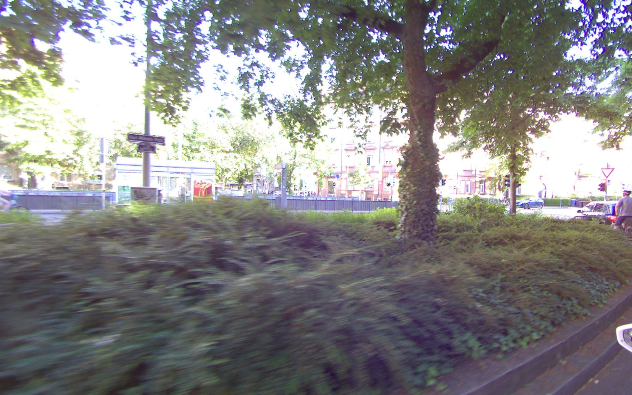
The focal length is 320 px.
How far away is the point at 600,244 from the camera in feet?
19.7

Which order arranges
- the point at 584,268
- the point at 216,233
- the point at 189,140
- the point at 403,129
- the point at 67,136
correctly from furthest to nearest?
the point at 189,140
the point at 67,136
the point at 403,129
the point at 584,268
the point at 216,233

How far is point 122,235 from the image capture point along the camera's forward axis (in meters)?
3.40

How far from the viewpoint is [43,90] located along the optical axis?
6.67 meters

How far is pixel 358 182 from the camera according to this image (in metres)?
47.8

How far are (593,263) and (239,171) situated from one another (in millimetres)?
38723

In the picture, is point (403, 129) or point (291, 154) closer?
point (403, 129)

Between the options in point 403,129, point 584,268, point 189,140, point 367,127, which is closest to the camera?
point 584,268

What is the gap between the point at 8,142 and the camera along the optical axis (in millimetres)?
32221

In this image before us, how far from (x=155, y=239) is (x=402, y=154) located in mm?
4502

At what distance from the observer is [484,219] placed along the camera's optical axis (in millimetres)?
9693

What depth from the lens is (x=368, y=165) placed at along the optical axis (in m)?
48.1

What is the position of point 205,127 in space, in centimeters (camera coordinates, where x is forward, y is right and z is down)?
(3643, -1265, -786)

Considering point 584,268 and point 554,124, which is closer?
point 584,268

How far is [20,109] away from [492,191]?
63.9 m

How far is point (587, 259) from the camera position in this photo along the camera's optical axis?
506 centimetres

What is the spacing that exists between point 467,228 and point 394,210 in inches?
89.7

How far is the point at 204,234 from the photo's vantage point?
3146 millimetres

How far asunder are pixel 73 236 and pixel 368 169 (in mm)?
50507

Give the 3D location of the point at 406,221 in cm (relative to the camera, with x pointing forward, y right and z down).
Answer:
(575, 155, 36)

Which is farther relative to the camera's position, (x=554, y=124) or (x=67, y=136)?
(x=554, y=124)

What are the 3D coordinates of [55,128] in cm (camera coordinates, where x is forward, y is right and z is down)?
(3244, -2630, -687)

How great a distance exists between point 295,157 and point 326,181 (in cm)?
1813
